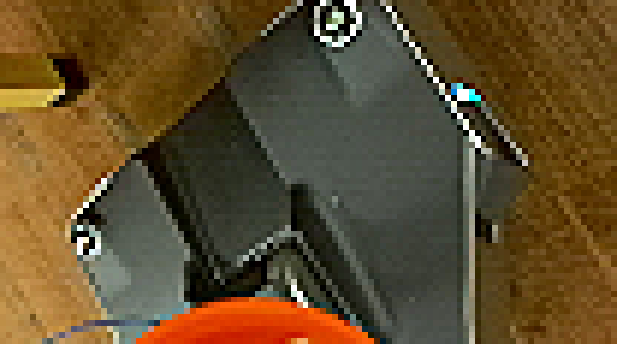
What depth would a depth sensor at the camera report for pixel (145, 204)?
Options: 113 centimeters | 80 centimeters | 56 centimeters
80 centimeters
Which has the larger distance to the camera, pixel (62, 97) or pixel (2, 258)?
Options: pixel (62, 97) | pixel (2, 258)
pixel (2, 258)
What's the distance to pixel (536, 317) from the camera position?
Options: 40 centimeters | 84 centimeters
84 centimeters
